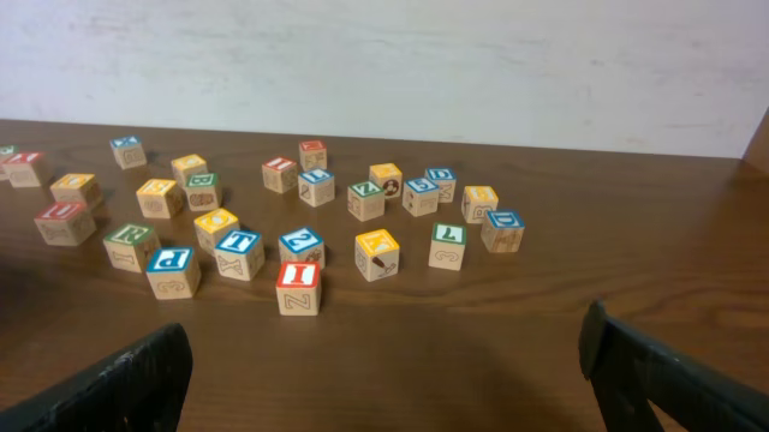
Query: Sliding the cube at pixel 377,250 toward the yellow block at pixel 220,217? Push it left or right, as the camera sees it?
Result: left
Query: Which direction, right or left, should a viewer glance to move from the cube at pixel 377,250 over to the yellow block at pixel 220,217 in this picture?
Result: left
